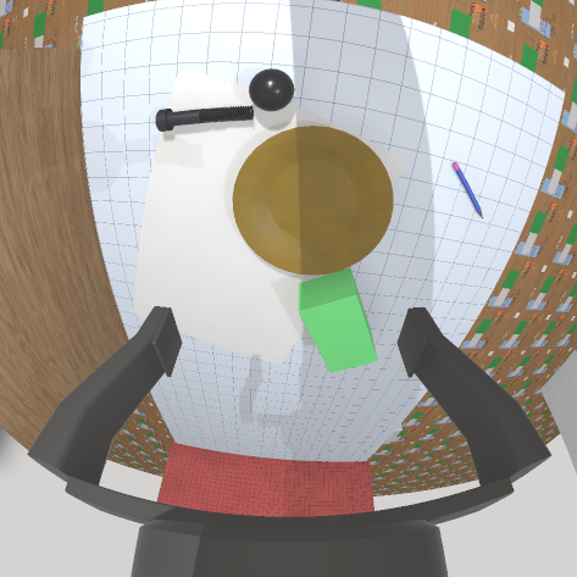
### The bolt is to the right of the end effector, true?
no

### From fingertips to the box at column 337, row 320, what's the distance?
23.4 cm

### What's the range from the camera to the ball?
22.4 cm

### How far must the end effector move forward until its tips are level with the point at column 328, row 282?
20.7 cm

